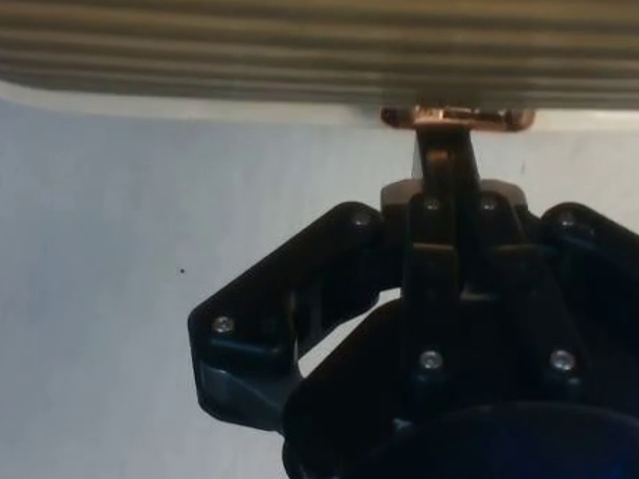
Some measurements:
3D distance between pixel (x=188, y=243) and pixel (x=212, y=232) (cm): 1.4
straight-line distance pixel (x=275, y=226) to pixel (x=34, y=383) (cm): 15.9
pixel (x=34, y=383) z-depth (cm): 46.3
depth reading for pixel (x=188, y=243) (cm): 43.2
est. distance pixel (x=77, y=357) to pixel (x=71, y=132) (cm): 12.3
pixel (x=212, y=232) z-depth (cm): 42.9
